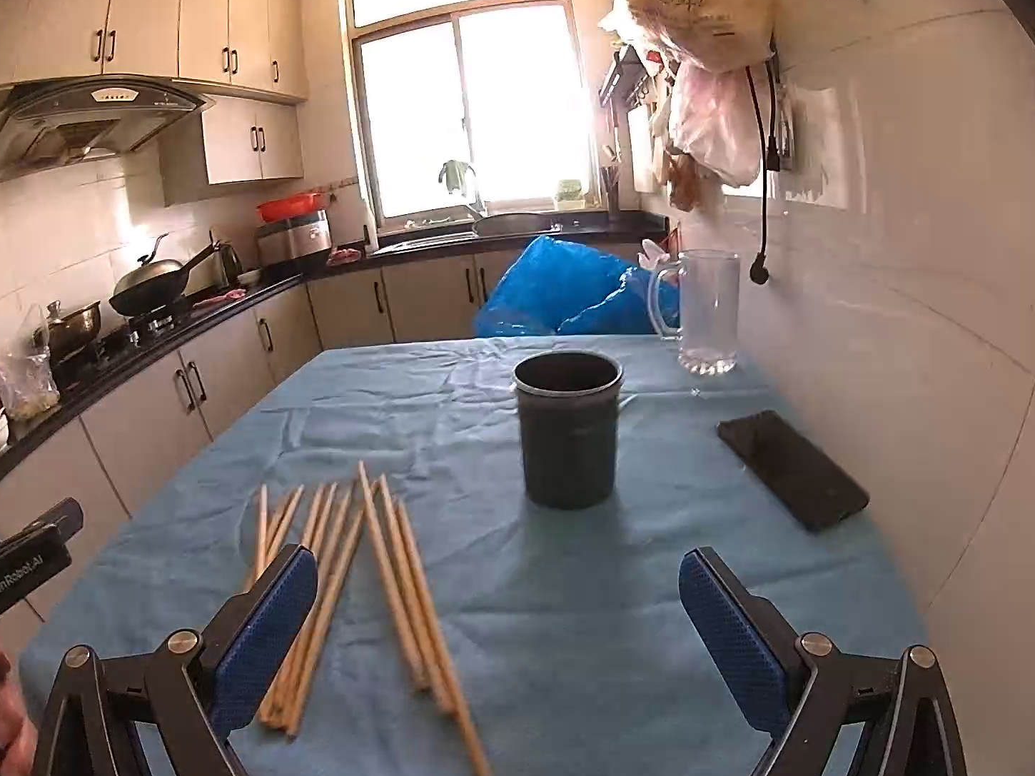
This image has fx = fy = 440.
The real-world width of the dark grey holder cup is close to 0.068 m.
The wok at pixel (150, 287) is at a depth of 1.020 m.
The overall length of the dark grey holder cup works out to 0.123 m.
